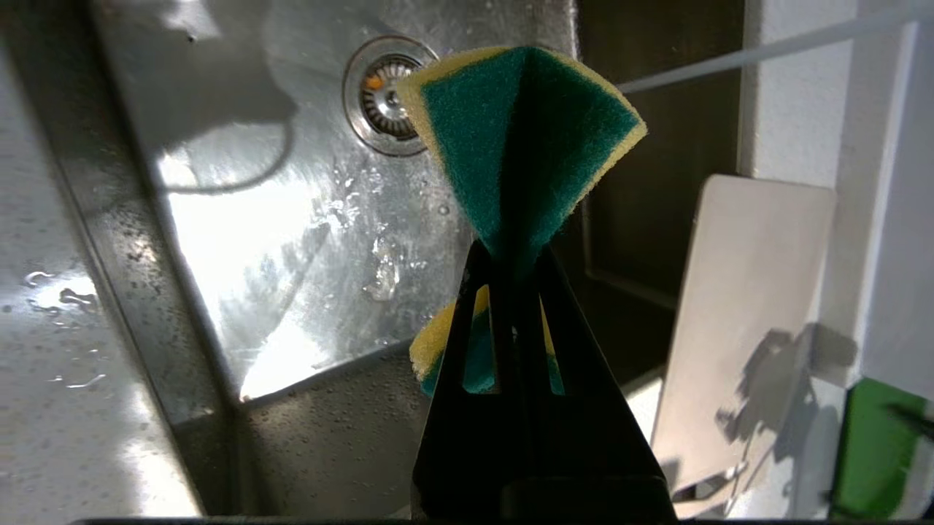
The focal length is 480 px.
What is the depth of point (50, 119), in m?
0.211
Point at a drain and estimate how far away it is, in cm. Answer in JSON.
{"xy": [390, 57], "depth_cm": 47.1}
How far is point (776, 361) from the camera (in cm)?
54.7
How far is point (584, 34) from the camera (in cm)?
54.8
